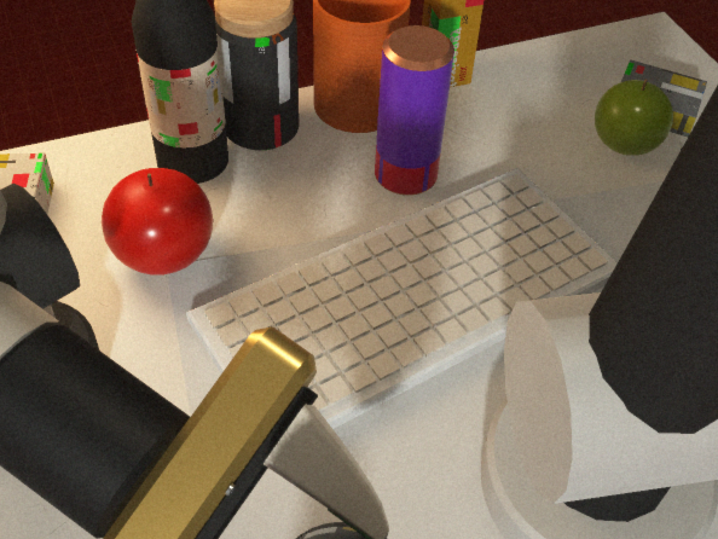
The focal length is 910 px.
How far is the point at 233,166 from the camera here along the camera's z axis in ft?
2.509

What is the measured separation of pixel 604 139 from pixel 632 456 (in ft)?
1.296

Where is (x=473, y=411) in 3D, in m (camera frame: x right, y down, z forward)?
(0.077, 0.096, 0.614)

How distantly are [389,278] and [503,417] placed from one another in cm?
14.6

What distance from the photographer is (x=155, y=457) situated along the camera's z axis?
0.336 meters

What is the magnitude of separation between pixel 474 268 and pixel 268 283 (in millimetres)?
153

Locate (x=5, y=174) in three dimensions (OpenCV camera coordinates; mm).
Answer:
(-271, -73, 700)

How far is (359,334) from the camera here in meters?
0.632

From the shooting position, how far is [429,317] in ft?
2.111

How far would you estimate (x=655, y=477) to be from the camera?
0.457 metres

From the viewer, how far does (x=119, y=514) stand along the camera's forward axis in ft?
1.119

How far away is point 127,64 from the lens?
2.074 metres

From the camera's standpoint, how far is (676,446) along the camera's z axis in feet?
1.460

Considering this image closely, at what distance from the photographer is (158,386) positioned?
2.036 feet

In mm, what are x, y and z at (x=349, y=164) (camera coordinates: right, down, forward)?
(-8, -89, 771)
